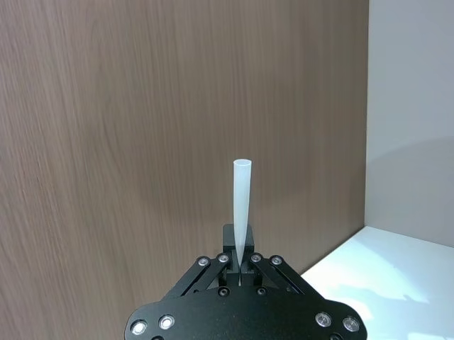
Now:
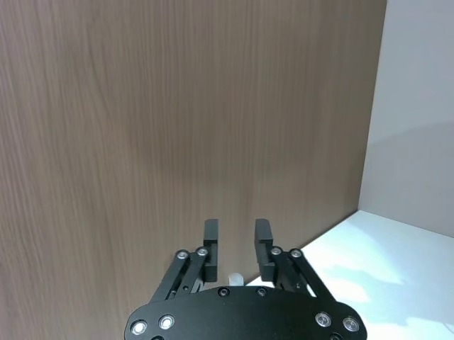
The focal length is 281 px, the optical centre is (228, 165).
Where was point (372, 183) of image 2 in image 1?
[375, 199]
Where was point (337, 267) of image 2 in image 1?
[343, 285]
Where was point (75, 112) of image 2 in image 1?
[96, 179]
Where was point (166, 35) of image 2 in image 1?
[164, 105]
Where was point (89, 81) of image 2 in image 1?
[105, 153]
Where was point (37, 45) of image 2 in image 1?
[65, 134]
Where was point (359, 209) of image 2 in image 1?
[365, 225]
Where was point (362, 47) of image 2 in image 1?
[348, 77]
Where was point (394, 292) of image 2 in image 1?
[397, 307]
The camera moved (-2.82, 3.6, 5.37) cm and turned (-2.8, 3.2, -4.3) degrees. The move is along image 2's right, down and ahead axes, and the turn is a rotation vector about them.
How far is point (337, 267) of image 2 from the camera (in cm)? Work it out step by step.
Same point in image 1: (343, 285)
Lens distortion: small
Without the rotation = (343, 285) rotated by (2.8, -3.2, 4.3) degrees = (315, 274)
Disparity in x = 315 - 337 = -22 px
Pixels from centre = 315 - 228 = 87 px
Depth = (focal length * move right - pixels from centre * move ahead) / disparity = (281 * (-2.82) - 87 * 5.37) / (-22) = (-792.42 - 467.19) / (-22) = -1259.61 / (-22) = 57.3 cm
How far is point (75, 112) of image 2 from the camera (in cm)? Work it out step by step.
Same point in image 1: (96, 179)
Lens distortion: small
Without the rotation = (96, 179) rotated by (2.8, -3.2, 4.3) degrees = (76, 155)
Disparity in y = 155 - 112 = 43 px
Pixels from centre = 155 - 165 = -10 px
Depth = (focal length * move down - pixels from centre * move ahead) / disparity = (281 * 3.6 - (-10) * 5.37) / 43 = (1011.6 - (-53.7)) / 43 = 1065.3 / 43 = 24.8 cm
